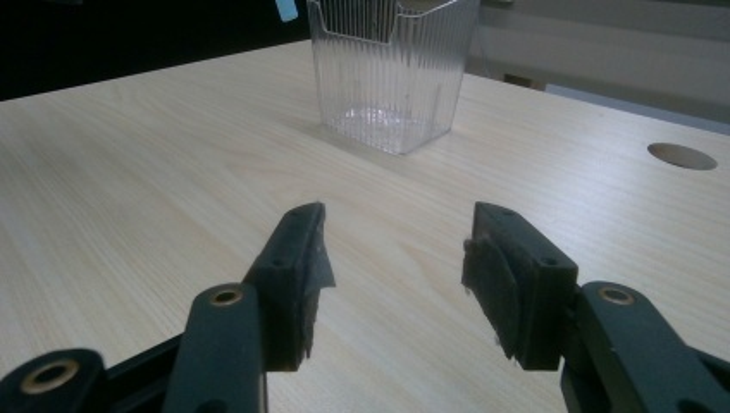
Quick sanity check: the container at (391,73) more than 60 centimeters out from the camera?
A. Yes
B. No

B

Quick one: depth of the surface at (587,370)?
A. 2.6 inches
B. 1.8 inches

A

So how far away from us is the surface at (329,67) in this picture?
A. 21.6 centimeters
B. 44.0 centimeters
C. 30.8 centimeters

C

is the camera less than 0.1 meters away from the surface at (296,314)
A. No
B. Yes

B

